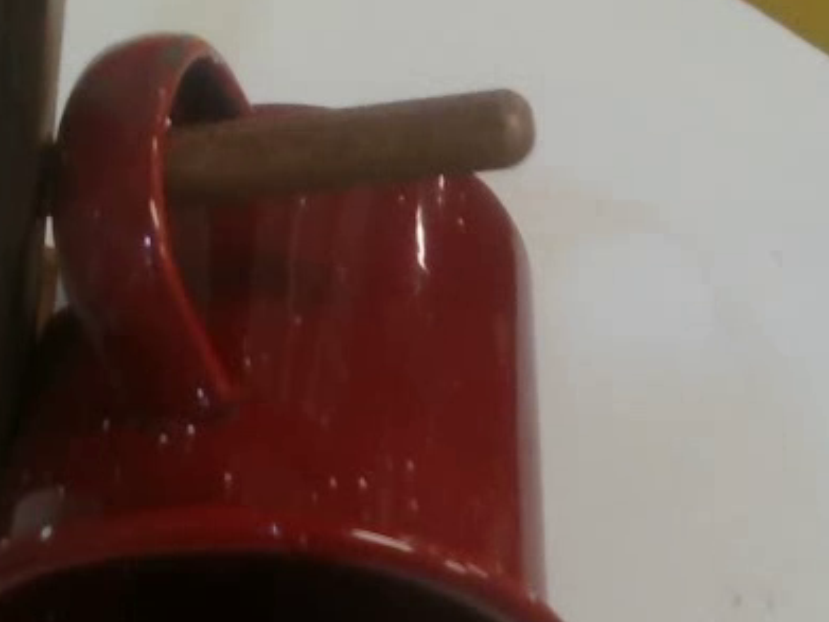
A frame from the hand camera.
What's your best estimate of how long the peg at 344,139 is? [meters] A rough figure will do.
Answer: 0.04
